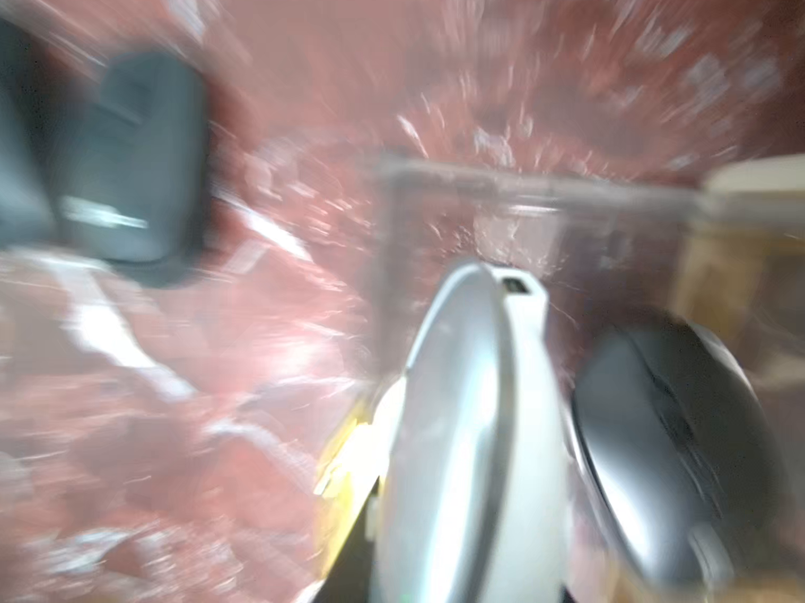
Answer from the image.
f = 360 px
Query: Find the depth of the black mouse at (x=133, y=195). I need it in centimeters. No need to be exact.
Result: 15
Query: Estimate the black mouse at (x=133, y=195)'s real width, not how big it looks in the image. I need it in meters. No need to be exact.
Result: 0.06
